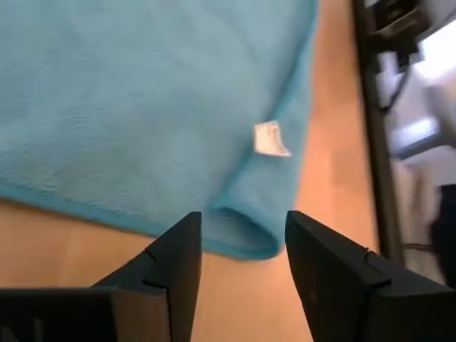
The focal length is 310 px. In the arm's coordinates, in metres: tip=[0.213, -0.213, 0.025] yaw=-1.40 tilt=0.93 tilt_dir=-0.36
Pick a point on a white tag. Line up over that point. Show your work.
White tag: pixel (269, 142)
Where the gripper would land: (194, 243)
Error right in the image ≈ 0.038 m
Error up in the image ≈ 0.055 m
Image right, in the arm's axes = (cos(yaw), sin(yaw)) = (cos(-1.40), sin(-1.40)) = (0.170, -0.985)
Image up, in the arm's axes = (-sin(yaw), cos(yaw)) = (0.985, 0.170)
Move = error right × image right + error up × image up = 0.038 × (0.170, -0.985) + 0.055 × (0.985, 0.170) = (0.061, -0.028) m
New position = tip + move = (0.213, -0.213) + (0.061, -0.028) = (0.274, -0.241) m
Distance to move = √(0.061² + (-0.028)²) = 0.067 m
Lined up to begin with (within 0.02 m)? 0.067 ≥ 0.02, so no
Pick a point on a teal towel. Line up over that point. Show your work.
Teal towel: pixel (87, 103)
Where the gripper would land: (194, 243)
Error right in the image ≈ -0.053 m
Error up in the image ≈ 0.052 m
Image right, in the arm's axes = (cos(yaw), sin(yaw)) = (cos(-1.40), sin(-1.40)) = (0.170, -0.985)
Image up, in the arm's axes = (-sin(yaw), cos(yaw)) = (0.985, 0.170)
Move = error right × image right + error up × image up = -0.053 × (0.170, -0.985) + 0.052 × (0.985, 0.170) = (0.042, 0.061) m
New position = tip + move = (0.213, -0.213) + (0.042, 0.061) = (0.255, -0.152) m
Distance to move = √(0.042² + 0.061²) = 0.074 m
Lined up to begin with (within 0.02 m)? 0.074 ≥ 0.02, so no
